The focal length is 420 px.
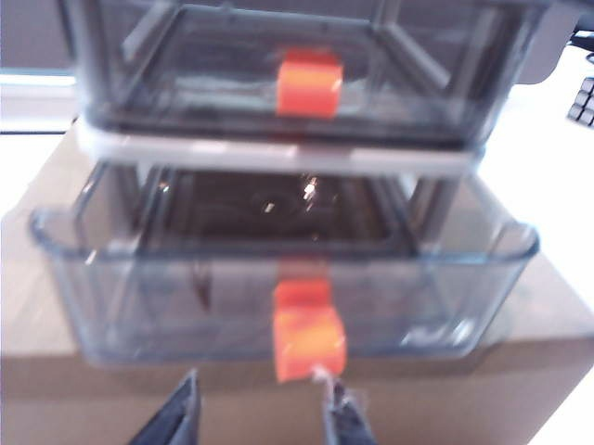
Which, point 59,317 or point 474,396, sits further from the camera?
point 474,396

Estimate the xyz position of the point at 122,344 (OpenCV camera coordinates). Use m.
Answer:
(-0.060, 0.040, 0.139)

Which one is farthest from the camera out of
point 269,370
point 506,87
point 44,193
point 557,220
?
point 557,220

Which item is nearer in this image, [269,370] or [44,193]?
[269,370]

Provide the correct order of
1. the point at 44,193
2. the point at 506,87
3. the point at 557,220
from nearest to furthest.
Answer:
1. the point at 506,87
2. the point at 44,193
3. the point at 557,220

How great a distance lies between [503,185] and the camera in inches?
17.70

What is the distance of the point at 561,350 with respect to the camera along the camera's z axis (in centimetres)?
16.2

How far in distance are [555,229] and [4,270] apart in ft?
1.36

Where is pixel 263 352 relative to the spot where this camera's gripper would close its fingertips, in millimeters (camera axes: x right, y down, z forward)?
(-5, 7, 52)

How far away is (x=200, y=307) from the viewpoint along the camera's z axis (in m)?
0.14

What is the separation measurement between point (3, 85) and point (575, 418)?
2.087 feet

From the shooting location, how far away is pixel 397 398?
0.17 meters

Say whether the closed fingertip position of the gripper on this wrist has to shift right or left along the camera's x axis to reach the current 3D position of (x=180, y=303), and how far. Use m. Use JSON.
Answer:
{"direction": "left", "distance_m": 0.032}

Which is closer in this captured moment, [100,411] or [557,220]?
[100,411]

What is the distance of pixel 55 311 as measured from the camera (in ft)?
0.46

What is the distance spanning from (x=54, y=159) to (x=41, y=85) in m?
0.38

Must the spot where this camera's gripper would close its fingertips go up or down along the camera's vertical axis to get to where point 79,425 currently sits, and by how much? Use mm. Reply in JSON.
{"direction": "down", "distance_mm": 38}

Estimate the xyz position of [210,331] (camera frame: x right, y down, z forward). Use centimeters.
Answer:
(-3.2, 3.6, 14.3)

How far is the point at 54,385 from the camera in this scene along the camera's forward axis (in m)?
0.14

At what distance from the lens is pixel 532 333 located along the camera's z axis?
158mm

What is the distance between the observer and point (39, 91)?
509 mm

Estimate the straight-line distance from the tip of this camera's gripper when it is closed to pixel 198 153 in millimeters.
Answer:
62

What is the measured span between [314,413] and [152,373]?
0.07 meters

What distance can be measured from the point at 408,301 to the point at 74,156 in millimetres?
185

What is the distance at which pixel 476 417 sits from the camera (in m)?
0.18

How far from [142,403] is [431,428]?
121mm

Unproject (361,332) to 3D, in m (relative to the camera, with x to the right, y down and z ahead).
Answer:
(0.020, 0.039, 0.151)
